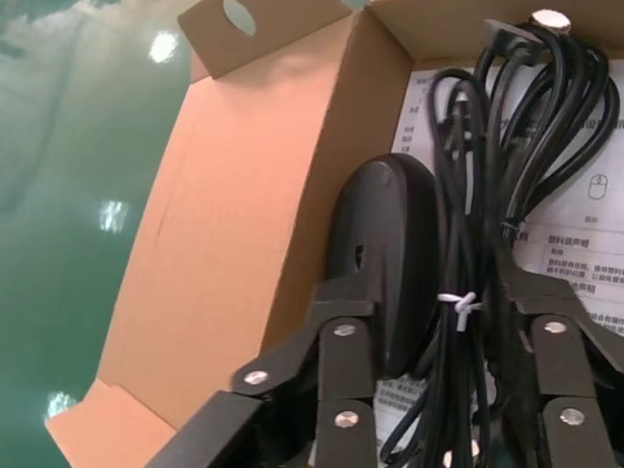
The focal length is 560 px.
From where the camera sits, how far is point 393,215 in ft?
0.75

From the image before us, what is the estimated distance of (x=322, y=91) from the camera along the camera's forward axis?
0.28 m

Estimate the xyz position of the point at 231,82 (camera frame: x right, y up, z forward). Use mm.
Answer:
(-51, 101, 386)

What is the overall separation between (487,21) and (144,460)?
0.856ft

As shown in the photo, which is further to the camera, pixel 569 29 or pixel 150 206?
pixel 150 206

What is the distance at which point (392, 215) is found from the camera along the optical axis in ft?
0.76

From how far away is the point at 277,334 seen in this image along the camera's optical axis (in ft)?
0.86

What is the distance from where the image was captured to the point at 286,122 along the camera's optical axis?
0.999 ft

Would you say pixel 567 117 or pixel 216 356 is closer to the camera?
pixel 567 117

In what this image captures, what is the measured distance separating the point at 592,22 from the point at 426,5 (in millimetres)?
77

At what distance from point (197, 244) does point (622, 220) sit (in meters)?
0.24

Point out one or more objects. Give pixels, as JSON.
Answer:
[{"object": "cable", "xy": [521, 122]}]

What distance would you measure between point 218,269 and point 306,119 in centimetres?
9.4

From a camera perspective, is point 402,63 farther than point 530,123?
Yes

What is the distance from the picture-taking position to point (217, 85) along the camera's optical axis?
15.98 inches

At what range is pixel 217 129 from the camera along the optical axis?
38.1 cm

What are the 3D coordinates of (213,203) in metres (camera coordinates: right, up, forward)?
(-0.057, 0.018, 0.349)

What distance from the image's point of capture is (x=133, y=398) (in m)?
0.36
